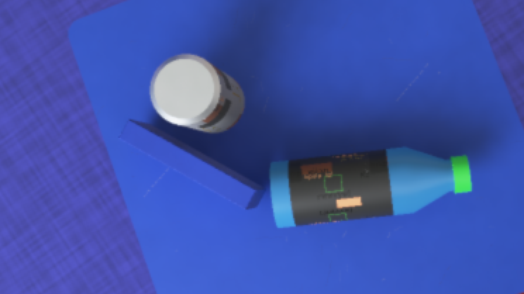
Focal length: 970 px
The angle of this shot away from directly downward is 7°.
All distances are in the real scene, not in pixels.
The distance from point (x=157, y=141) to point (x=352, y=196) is 16.4 cm.
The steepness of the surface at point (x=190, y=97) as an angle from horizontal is 0°.
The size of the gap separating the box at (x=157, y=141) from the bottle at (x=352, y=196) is 1.0 cm.
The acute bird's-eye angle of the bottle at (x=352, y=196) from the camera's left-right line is 6°.
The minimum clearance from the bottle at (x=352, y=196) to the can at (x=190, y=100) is 4.8 cm.
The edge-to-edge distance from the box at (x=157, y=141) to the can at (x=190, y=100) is 1.7 cm.
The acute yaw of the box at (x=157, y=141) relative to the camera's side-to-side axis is 29°.
